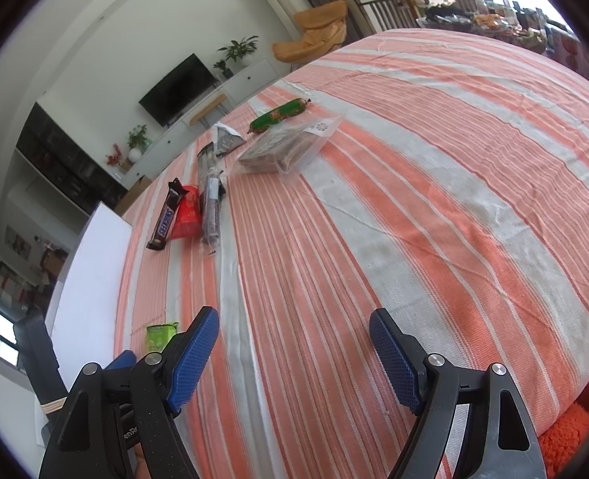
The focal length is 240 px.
**Question:** How far away from the viewer does point (432, 265) sit?
A) 0.084 meters
B) 0.120 meters
C) 0.058 meters
**Answer:** B

**Question:** How far away from the viewer does point (320, 450) sit?
A) 0.326 meters
B) 0.138 meters
C) 0.212 meters
D) 0.089 meters
**Answer:** D

**Question:** How far away from the viewer does point (262, 294) sit?
A) 0.171 meters
B) 0.118 meters
**Answer:** A

**Question:** How far away from the viewer does point (461, 183) sit?
A) 0.135 meters
B) 0.044 meters
C) 0.235 meters
D) 0.077 meters
**Answer:** A

